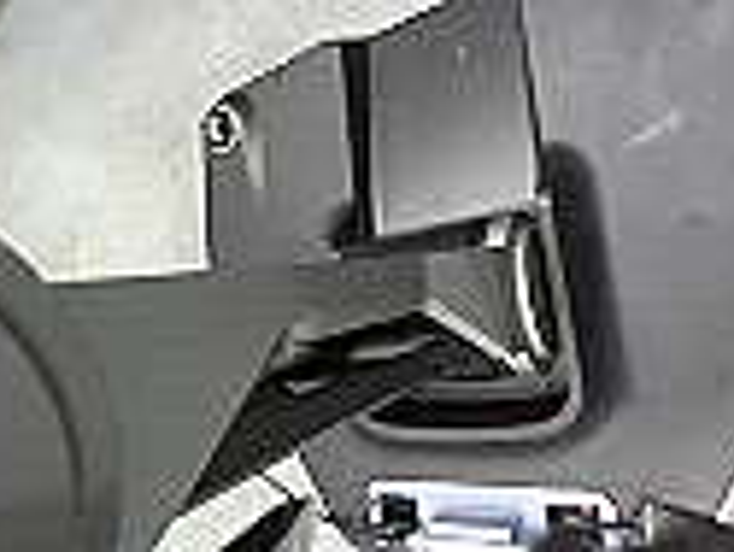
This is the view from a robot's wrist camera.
Of the point at column 372, row 414 and the point at column 85, row 466, nearest the camera position is the point at column 85, row 466.
Between the point at column 132, row 408 and the point at column 32, row 372, the one lying at greater depth is the point at column 132, row 408.
The image puts the point at column 502, row 143 at a depth of 48.0 cm.
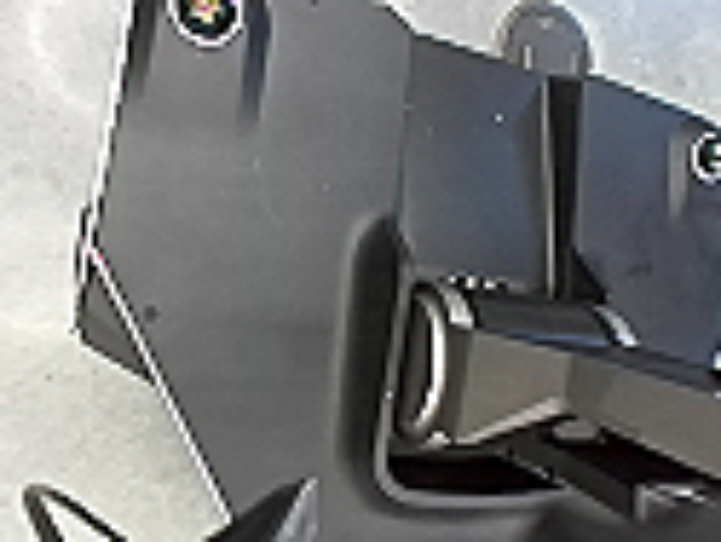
Of the point at column 279, row 152 and the point at column 677, row 187, nearest the camera position is the point at column 279, row 152.
Between the point at column 8, row 175 and the point at column 124, row 233, the one lying at greater depth is the point at column 8, row 175.
The image puts the point at column 637, row 268 at a depth of 52.6 cm.
